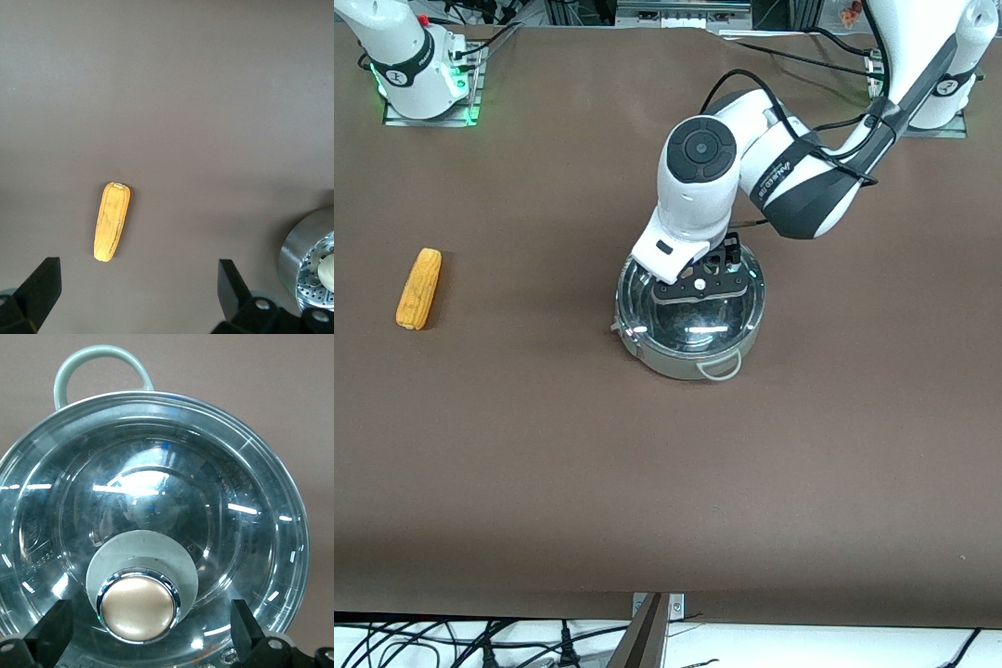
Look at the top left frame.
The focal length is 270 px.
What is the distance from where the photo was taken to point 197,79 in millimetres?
481

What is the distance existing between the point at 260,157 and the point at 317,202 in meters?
0.147

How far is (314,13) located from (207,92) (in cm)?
22.0

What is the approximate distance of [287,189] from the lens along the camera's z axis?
20.57 inches

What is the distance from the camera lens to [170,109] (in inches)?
19.31

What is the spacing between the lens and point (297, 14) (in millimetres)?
461

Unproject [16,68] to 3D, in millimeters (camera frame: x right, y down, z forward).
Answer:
(-271, -177, 474)

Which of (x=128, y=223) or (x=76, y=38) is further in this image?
(x=128, y=223)

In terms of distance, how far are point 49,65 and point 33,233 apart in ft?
1.083

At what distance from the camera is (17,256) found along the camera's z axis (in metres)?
0.547

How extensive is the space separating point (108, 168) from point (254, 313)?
1.439 ft

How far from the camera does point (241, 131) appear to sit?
500 millimetres

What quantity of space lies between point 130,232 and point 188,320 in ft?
0.791

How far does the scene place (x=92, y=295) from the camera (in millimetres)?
567

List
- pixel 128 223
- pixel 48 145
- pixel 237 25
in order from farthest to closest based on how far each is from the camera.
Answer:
pixel 128 223
pixel 48 145
pixel 237 25

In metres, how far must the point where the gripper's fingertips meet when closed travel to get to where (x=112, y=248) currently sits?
0.366

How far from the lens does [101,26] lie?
0.462m

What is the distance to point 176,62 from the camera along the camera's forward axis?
0.474 m

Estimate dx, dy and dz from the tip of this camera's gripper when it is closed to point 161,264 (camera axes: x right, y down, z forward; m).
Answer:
(0.003, 0.141, 0.390)

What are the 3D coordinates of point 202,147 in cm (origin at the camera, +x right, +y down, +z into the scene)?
(6.5, -3.7, 50.5)

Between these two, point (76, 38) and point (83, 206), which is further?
point (83, 206)

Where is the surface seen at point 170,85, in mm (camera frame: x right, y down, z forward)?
(7, -145, 482)

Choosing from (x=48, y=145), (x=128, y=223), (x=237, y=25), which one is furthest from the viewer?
(x=128, y=223)

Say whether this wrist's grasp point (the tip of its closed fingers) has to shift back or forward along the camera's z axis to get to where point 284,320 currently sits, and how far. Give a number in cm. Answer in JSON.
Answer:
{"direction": "back", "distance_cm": 6.1}

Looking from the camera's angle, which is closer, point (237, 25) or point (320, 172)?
point (237, 25)

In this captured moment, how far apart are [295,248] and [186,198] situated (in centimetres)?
21.7

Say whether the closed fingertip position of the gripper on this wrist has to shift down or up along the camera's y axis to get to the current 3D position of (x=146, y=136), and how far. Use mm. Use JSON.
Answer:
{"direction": "up", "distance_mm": 117}
